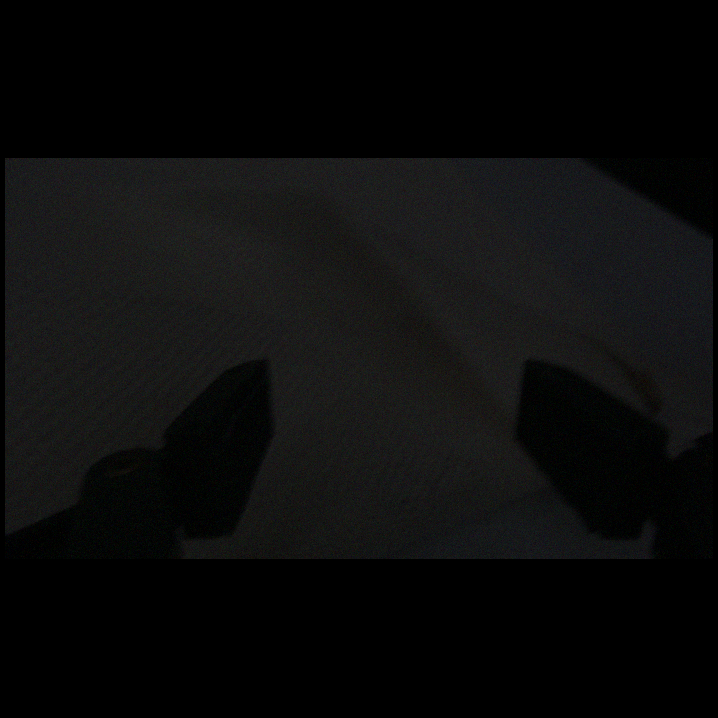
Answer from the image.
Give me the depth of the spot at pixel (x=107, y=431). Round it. Roughly 11 cm
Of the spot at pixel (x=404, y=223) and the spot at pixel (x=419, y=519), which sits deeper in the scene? The spot at pixel (x=404, y=223)
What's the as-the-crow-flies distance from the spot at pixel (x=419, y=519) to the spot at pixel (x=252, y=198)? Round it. Roughly 17 cm
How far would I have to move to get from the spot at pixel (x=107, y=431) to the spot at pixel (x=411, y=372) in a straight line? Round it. Roughly 12 cm
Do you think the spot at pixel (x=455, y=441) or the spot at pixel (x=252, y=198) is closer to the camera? The spot at pixel (x=455, y=441)
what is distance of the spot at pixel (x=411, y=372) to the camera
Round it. Roughly 17 cm
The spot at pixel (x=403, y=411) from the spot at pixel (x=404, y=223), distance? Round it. Roughly 15 cm
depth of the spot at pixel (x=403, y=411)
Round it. Roughly 16 cm
